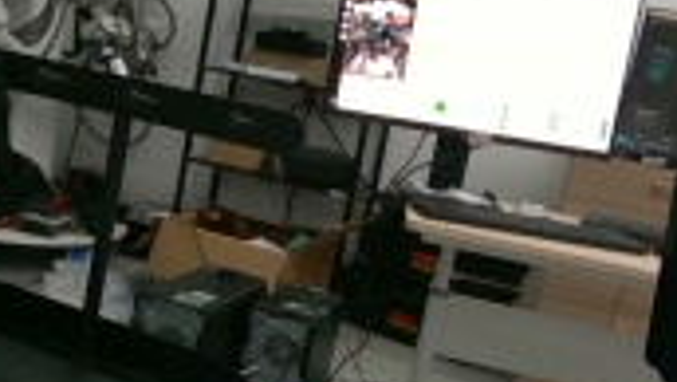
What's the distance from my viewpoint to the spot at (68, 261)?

3.00 m

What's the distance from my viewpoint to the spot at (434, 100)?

1.87 m

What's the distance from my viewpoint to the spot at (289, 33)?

3.34 m

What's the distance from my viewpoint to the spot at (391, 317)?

3.00 m

